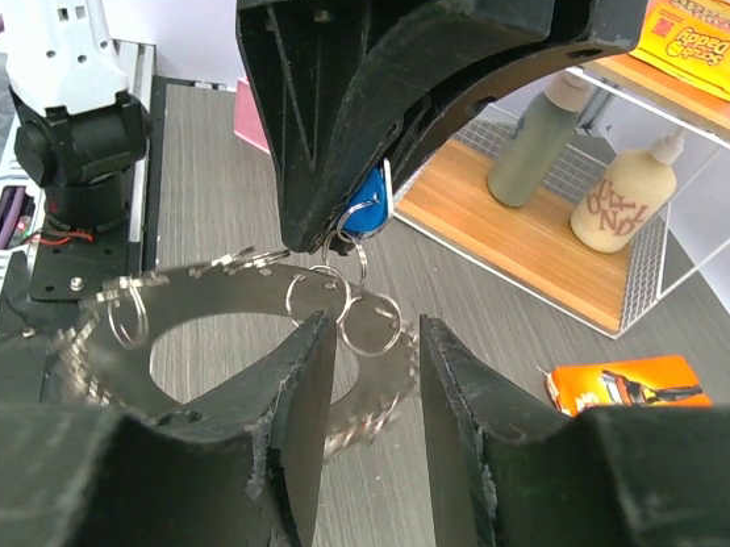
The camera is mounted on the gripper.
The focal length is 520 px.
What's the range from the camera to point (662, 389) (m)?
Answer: 0.520
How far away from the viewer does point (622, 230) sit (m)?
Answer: 0.612
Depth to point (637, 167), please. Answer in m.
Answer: 0.573
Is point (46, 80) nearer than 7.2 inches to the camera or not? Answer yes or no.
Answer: No
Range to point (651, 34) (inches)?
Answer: 17.3
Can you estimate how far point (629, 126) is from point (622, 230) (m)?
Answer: 0.331
